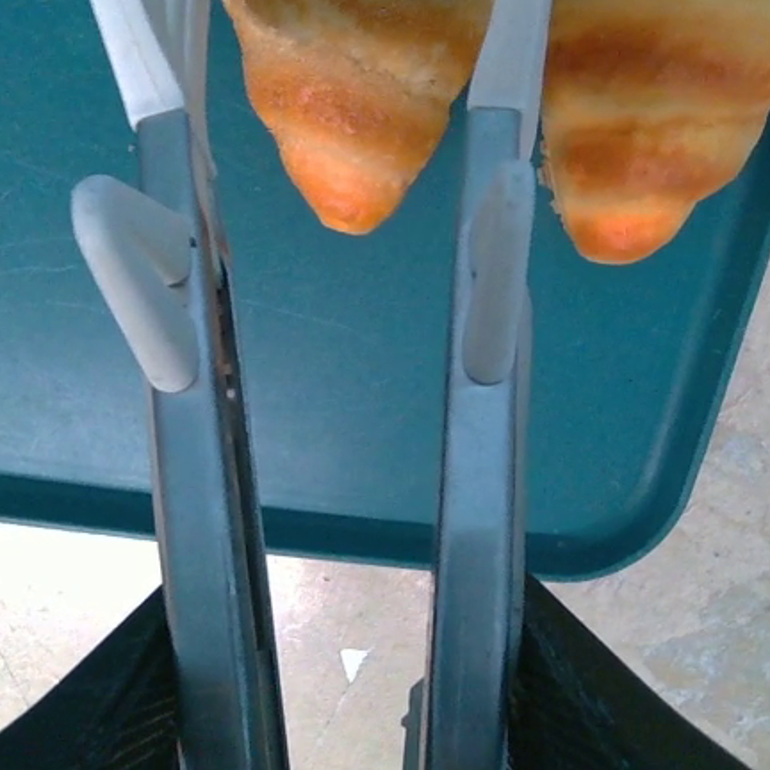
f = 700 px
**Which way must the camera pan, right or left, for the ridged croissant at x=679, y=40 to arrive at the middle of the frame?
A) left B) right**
B

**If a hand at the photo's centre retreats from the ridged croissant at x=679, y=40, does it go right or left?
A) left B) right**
A

